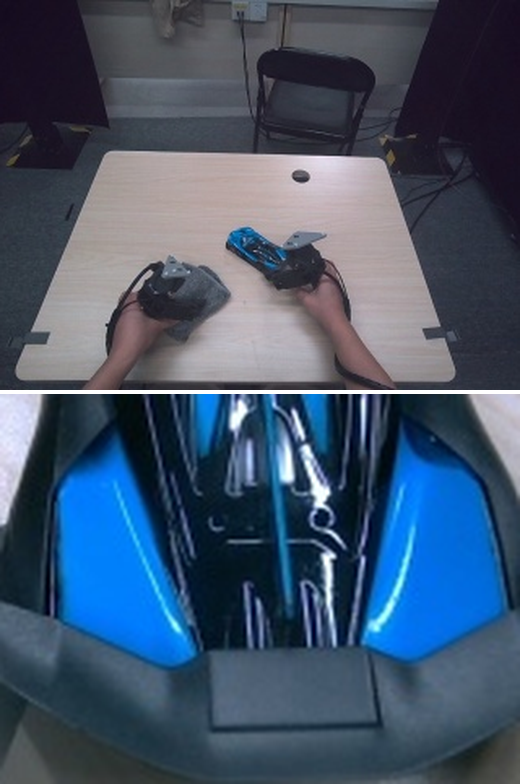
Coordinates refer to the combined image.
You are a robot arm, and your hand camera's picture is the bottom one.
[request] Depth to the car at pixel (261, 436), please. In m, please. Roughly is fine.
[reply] 0.08 metres
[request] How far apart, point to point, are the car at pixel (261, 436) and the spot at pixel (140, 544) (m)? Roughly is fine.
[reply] 0.02 metres
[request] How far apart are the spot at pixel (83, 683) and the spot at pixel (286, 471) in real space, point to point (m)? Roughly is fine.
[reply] 0.03 metres
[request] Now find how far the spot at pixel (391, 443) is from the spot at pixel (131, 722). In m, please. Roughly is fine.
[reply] 0.04 metres
